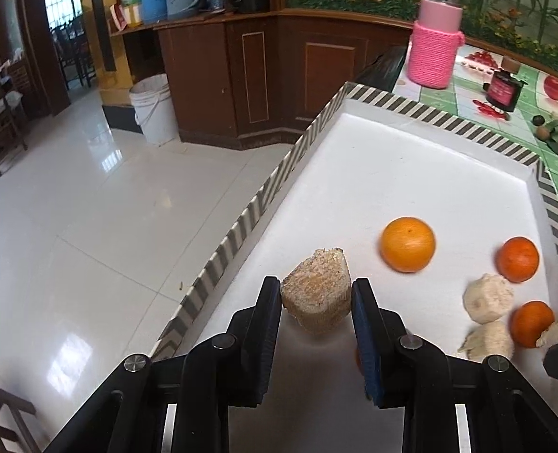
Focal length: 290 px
Q1. I'm trying to figure out how much farther back the pink bottle at x=434, y=44 is than the white tray at x=366, y=154. Any idea?
A1. Approximately 3.4 in.

Q2. Does the camera see the spot at x=184, y=288 at a greater distance than the dark jar at x=503, y=90? Yes or no?
A2. Yes.

Q3. Q: distance between the spot at x=141, y=63 and the spot at x=286, y=215?
A3. Approximately 75.2 in.

Q4. the depth at the spot at x=286, y=215?
A4. Approximately 7.7 in.

Q5. Does the spot at x=132, y=112 fall at a range of less than 35 in from the camera? Yes or no?
A5. No.

Q6. What's the range from the camera to the spot at x=236, y=224?
A6. Approximately 5.7 in.

Q7. Of the spot at x=195, y=85 and the spot at x=175, y=324, which is a longer way from the camera?
A7. The spot at x=195, y=85.

Q8. Give me the range from the camera to the spot at x=141, y=63.
A8. Approximately 60.3 in.

